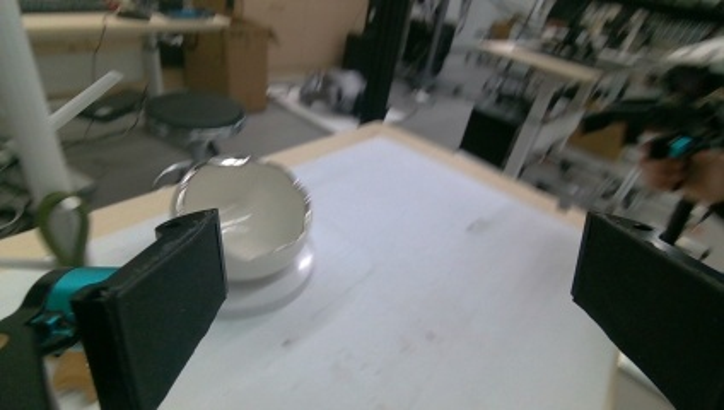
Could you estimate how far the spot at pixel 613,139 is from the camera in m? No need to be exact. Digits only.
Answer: 2.74
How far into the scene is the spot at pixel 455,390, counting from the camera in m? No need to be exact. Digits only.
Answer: 0.34
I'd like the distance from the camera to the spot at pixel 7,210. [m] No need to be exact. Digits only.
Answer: 1.29
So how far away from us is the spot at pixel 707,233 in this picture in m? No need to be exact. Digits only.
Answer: 2.09
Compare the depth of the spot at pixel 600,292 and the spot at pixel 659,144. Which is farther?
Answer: spot at pixel 659,144
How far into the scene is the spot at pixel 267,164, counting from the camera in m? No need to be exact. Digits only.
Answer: 0.40
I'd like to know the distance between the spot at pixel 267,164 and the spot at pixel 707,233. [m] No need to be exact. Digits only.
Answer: 2.67
